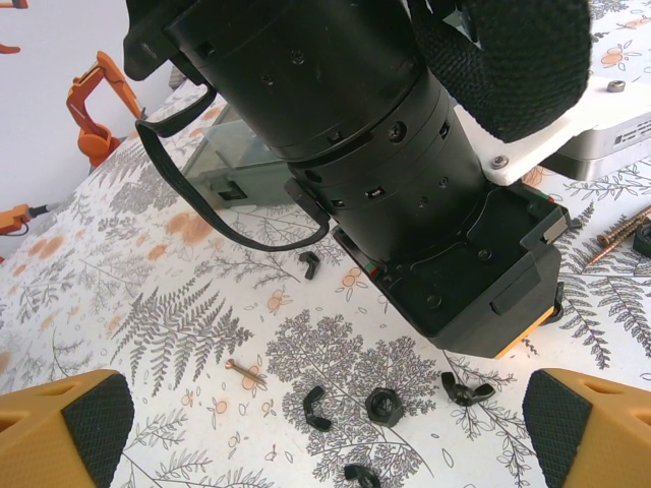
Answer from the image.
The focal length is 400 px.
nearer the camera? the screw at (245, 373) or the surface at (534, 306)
The surface at (534, 306)
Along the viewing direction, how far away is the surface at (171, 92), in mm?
806 millimeters
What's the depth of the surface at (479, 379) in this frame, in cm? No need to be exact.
21 centimeters
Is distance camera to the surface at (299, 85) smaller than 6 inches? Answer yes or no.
Yes
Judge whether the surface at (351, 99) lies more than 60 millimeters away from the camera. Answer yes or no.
Yes
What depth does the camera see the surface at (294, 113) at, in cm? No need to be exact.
10 centimeters
